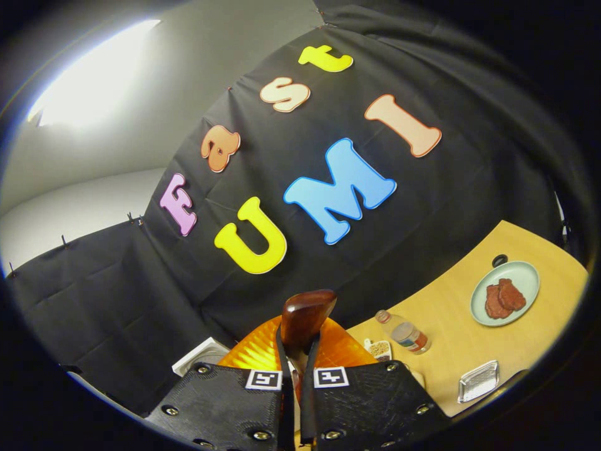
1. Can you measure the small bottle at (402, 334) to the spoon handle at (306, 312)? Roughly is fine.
The Euclidean distance from the small bottle at (402, 334) to the spoon handle at (306, 312) measures 0.42 m.
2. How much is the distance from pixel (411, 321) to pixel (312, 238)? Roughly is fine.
The distance of pixel (411, 321) from pixel (312, 238) is about 0.52 m.
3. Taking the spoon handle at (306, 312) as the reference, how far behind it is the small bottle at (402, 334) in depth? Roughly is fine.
Taking the spoon handle at (306, 312) as the reference, the small bottle at (402, 334) is farther away by 0.26 m.
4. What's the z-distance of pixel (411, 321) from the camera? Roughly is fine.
From where the picture was taken, pixel (411, 321) is about 0.53 m away.
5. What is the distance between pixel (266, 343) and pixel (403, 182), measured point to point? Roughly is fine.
Straight-line distance, pixel (266, 343) to pixel (403, 182): 0.74 m.
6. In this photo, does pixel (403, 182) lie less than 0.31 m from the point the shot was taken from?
no
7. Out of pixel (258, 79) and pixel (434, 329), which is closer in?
Of pixel (258, 79) and pixel (434, 329), the shallower in depth is pixel (434, 329).
